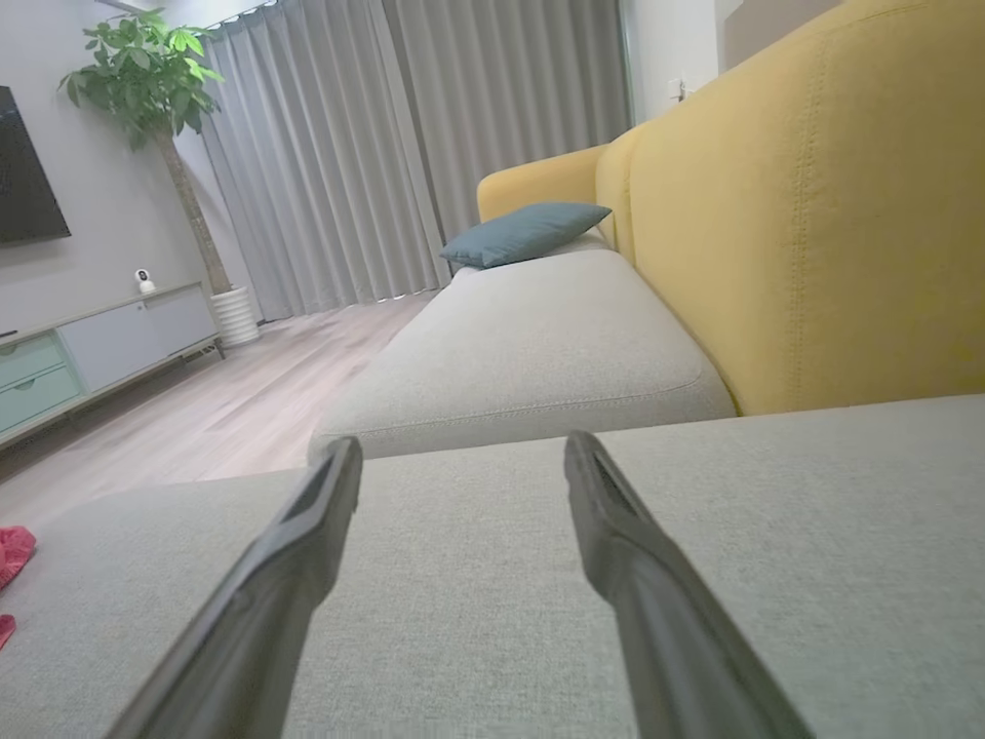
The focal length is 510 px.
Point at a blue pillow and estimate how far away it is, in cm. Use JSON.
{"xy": [517, 237], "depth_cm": 161.9}
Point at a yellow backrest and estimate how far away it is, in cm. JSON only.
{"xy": [872, 181], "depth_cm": 40.0}
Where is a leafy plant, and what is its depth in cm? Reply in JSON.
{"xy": [143, 80], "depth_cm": 277.3}
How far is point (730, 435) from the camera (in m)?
0.38
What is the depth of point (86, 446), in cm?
207.4
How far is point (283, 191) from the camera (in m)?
3.78
